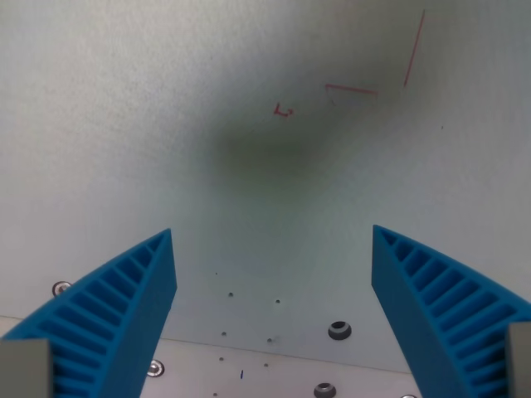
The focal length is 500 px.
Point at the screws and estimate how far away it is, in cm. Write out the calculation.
Position in the image: (339, 331)
Opposite edges: (328, 330), (351, 330)
Size in the image = 351 - 328 = 23 px
Actual size: about 1.7 cm
Distance from the camera = focal length * actual size / size in the image = 500 * 1.7 / 23 = 37.0 cm
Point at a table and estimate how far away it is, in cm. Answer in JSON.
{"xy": [124, 124], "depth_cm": 30.4}
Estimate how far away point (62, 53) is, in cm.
28.6
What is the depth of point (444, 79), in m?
0.294
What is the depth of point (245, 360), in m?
0.381
